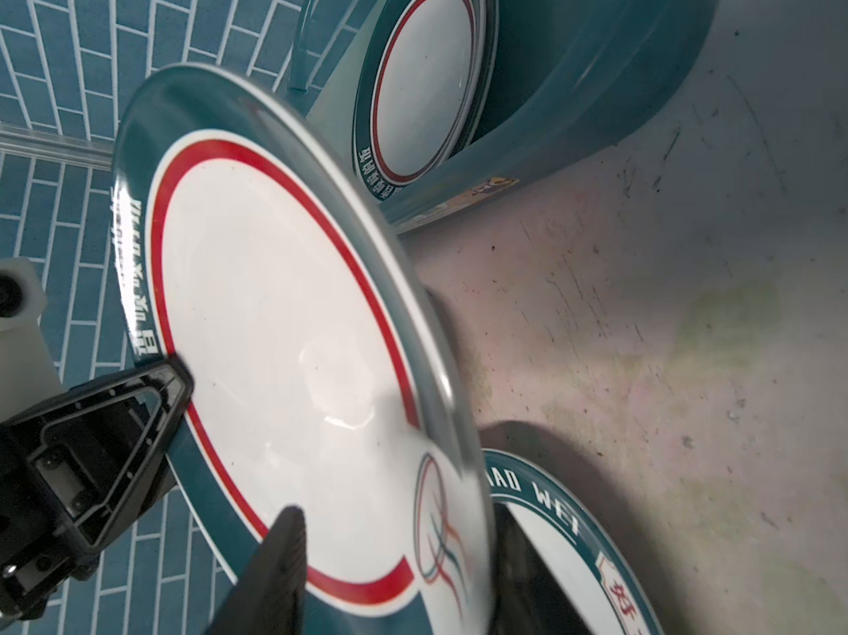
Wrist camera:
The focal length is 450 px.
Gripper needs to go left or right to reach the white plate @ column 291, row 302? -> left
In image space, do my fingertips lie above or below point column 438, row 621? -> Above
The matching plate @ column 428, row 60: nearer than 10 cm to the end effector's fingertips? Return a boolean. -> False
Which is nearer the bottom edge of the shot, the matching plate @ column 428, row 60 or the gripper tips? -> The gripper tips
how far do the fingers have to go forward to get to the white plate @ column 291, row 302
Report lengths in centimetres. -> 5.1
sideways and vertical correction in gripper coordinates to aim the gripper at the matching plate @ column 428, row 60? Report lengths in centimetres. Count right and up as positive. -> [3.5, 6.5]
